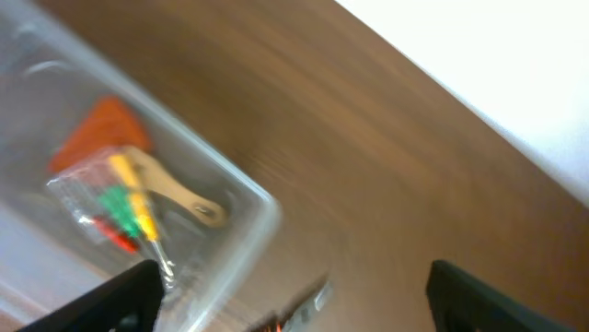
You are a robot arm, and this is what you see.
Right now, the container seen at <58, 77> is 36.8 centimeters from the gripper tips.
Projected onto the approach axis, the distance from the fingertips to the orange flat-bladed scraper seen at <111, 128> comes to 24.4 centimeters.
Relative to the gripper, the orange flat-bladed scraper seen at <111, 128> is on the left.
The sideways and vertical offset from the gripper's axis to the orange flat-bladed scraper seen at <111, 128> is 20.2 centimeters left and 2.9 centimeters down.
